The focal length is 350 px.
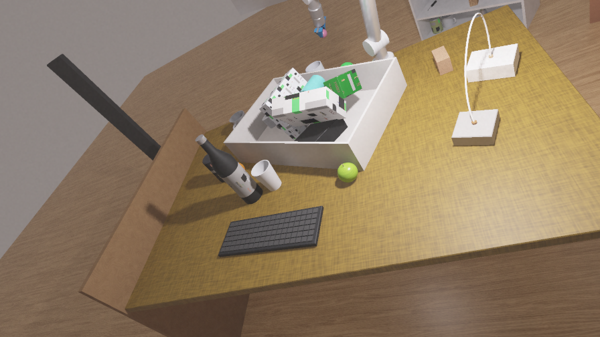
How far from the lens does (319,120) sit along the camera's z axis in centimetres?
121.0

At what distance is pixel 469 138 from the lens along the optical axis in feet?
2.958

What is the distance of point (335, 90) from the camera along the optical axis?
1.185m

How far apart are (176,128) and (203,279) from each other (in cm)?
84.1

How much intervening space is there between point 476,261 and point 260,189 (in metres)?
0.875

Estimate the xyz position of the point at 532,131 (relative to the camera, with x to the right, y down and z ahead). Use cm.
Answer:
(57.2, -9.1, 85.3)

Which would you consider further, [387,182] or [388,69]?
[388,69]

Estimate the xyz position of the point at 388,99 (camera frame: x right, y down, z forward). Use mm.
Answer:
(289, -226, 1140)

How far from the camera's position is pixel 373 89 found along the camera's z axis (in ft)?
4.322

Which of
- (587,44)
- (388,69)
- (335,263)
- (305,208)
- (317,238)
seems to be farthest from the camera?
(587,44)

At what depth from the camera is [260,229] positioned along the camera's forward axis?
108.7cm

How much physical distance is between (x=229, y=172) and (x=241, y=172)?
4.5 cm

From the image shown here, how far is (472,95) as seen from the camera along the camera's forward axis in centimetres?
103.7

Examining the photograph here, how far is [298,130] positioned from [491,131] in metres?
0.657

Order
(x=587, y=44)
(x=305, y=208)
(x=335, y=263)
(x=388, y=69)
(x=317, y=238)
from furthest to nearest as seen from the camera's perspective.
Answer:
(x=587, y=44)
(x=388, y=69)
(x=305, y=208)
(x=317, y=238)
(x=335, y=263)

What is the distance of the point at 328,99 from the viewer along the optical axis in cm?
107.8

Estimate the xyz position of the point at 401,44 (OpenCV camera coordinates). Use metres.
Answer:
(0.792, -0.969, 2.706)

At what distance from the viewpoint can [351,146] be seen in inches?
39.24

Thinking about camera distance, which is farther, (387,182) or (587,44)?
(587,44)

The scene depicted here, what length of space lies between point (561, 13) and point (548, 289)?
1.725m

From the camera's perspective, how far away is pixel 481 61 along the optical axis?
1.046m

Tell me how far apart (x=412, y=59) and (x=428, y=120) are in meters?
0.380
